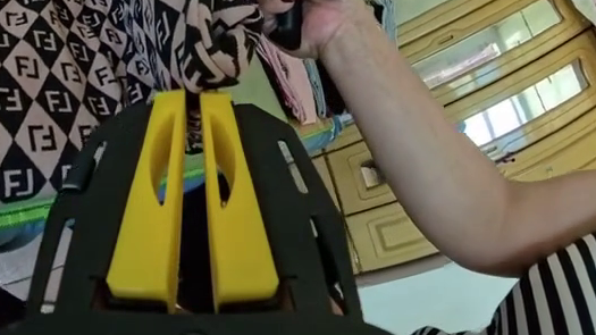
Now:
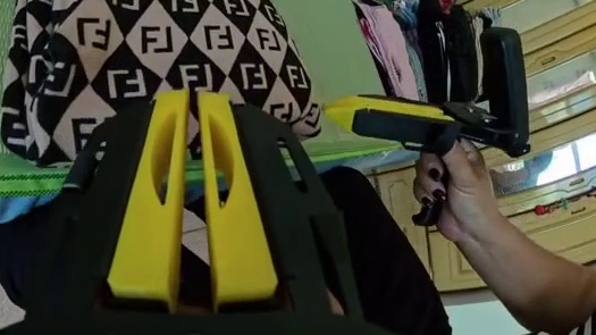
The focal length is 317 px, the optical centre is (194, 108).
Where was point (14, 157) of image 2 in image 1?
out of view
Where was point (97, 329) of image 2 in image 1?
on the gripper
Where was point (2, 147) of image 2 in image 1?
out of view
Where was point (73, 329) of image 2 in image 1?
on the gripper
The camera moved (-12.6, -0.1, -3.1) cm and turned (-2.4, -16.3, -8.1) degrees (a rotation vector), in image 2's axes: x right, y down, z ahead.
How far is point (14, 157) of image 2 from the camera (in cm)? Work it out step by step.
Match in image 1: out of view, so can't triangulate
Estimated depth ≈ 28.0 cm
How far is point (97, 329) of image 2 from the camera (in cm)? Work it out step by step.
Match in image 1: it moves with the camera, so can't triangulate
Estimated depth ≈ 5.0 cm
